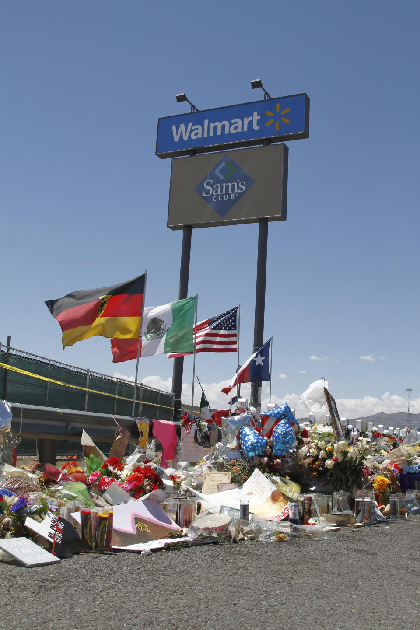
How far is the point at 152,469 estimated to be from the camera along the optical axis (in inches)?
240

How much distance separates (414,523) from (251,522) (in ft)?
8.65

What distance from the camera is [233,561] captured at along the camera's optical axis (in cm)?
443

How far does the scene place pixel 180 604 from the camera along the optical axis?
327 cm

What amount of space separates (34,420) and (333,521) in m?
3.77

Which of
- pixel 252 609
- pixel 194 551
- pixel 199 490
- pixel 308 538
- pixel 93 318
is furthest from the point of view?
pixel 93 318

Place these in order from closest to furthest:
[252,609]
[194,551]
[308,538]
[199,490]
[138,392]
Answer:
[252,609]
[194,551]
[308,538]
[199,490]
[138,392]

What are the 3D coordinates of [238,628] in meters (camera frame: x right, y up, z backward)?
(0.15, -1.65, -2.93)

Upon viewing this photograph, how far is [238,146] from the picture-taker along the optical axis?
19.8 meters

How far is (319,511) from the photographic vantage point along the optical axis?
6.40 m

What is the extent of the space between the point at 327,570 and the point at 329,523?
2.16m

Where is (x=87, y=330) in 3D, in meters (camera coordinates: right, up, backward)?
(-2.18, -0.27, -9.85)

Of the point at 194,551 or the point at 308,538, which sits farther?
the point at 308,538

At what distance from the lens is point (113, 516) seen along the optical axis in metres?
4.90

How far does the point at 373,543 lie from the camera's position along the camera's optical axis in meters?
5.53

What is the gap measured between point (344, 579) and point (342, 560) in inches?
26.3

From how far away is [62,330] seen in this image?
9664mm

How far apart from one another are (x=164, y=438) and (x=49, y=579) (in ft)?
22.0

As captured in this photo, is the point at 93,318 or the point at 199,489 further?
the point at 93,318

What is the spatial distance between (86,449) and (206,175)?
47.1ft

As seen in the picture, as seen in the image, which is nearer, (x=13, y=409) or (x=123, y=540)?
(x=123, y=540)

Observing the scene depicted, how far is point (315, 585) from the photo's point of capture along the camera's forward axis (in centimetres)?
383

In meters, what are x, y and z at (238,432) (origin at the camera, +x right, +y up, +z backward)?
(0.41, -1.67, -7.90)
